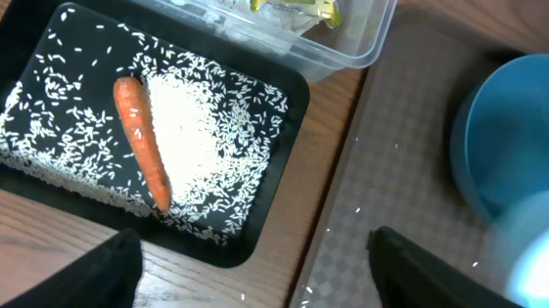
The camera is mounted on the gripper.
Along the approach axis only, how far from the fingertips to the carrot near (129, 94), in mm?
About 199 mm

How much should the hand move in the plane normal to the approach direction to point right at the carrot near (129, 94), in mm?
110 mm left / 22 mm down

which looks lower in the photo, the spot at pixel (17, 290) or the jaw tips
The spot at pixel (17, 290)

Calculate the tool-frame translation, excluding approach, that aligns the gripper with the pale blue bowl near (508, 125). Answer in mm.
295 mm right / 80 mm down

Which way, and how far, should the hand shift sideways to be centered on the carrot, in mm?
110 mm left

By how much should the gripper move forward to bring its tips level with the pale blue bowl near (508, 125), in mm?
About 259 mm

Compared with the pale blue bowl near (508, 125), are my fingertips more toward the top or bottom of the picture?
Bottom

